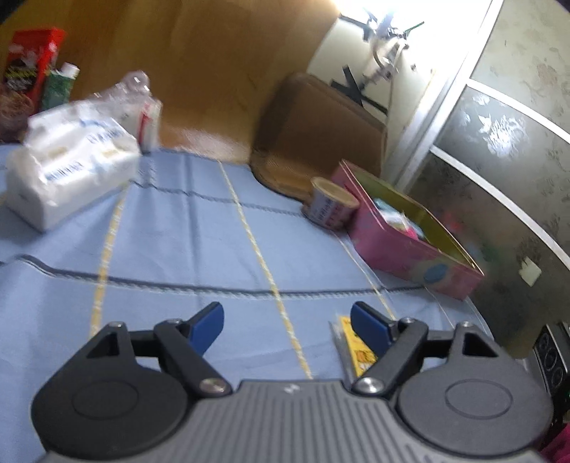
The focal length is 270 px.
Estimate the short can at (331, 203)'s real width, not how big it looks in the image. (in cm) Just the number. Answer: 7.3
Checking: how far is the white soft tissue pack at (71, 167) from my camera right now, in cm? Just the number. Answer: 17.4
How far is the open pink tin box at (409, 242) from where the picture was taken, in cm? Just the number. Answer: 36.0
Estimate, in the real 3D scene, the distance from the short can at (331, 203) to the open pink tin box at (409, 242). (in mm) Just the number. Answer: 134
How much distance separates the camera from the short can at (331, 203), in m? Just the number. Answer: 0.406
